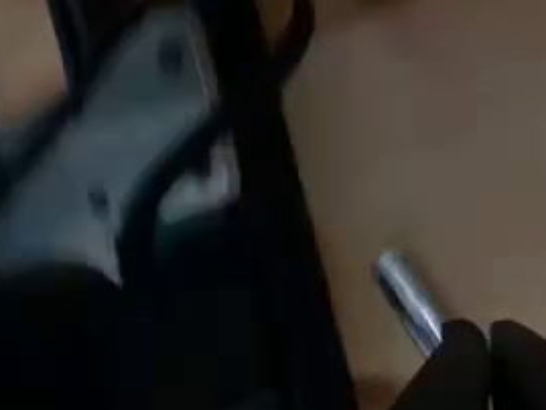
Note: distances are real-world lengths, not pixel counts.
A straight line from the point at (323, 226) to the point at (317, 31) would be 2.1 in long.
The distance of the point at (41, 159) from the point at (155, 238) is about 3.2 in.
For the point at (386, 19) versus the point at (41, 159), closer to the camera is the point at (386, 19).
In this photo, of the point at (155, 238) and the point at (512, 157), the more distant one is the point at (155, 238).
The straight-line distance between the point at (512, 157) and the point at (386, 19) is 1.8 in.
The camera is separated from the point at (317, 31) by 7.0 in.
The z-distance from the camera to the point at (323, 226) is 7.4 in.
